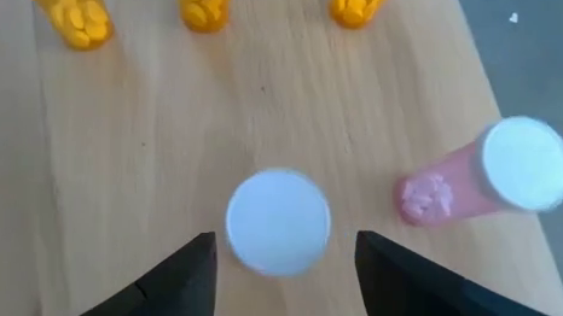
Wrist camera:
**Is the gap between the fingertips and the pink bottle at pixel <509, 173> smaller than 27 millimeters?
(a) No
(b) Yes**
a

